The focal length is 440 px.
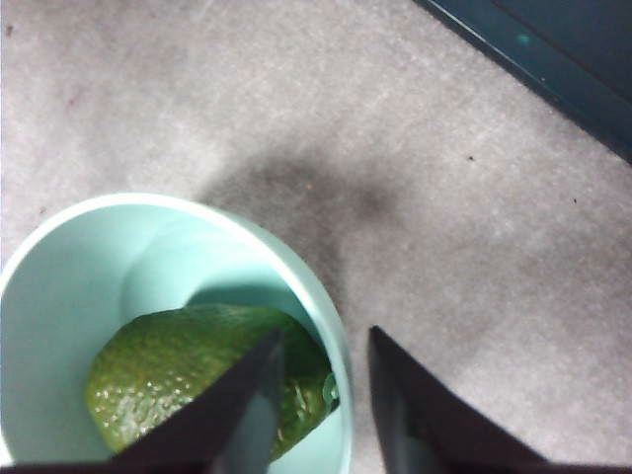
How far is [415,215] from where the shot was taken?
15.4cm

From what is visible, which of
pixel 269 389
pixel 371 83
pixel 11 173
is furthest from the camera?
pixel 11 173

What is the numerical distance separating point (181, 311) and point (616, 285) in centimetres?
14.0

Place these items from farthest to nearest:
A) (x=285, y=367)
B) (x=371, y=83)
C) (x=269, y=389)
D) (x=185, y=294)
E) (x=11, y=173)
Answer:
(x=11, y=173) > (x=185, y=294) > (x=371, y=83) > (x=285, y=367) > (x=269, y=389)

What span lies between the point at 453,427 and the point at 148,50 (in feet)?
0.555

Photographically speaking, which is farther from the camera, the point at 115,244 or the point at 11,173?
the point at 11,173

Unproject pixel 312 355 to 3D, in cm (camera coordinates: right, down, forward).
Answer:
(-0.4, 3.8, 14.0)

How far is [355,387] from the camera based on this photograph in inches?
6.64

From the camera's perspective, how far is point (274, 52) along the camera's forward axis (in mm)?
160

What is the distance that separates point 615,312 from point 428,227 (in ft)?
0.209

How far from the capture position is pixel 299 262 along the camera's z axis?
0.425 feet

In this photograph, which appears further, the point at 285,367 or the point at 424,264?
the point at 424,264

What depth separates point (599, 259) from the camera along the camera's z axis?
14.1 centimetres

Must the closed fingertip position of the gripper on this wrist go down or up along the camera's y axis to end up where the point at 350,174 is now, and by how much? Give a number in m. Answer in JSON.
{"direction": "up", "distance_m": 0.052}

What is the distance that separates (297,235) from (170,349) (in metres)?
0.060

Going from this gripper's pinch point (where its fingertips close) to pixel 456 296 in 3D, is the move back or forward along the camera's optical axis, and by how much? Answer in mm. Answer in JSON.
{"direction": "forward", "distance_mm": 31}

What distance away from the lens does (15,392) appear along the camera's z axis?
14.3 centimetres

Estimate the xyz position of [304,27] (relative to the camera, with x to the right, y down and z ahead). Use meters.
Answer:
(-0.007, -0.073, 0.156)

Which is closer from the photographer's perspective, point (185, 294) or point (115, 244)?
point (115, 244)

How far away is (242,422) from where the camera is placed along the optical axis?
0.081 m

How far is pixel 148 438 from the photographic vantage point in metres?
0.073

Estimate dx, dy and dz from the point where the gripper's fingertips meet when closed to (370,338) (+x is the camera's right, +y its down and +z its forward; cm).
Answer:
(1.1, -0.3, -0.8)

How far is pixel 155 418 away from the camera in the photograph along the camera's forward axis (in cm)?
12.5

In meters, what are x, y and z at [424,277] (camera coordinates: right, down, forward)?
(0.035, 0.015, 0.156)

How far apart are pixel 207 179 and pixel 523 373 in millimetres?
134

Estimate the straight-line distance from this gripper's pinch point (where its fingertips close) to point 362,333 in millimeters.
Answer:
44
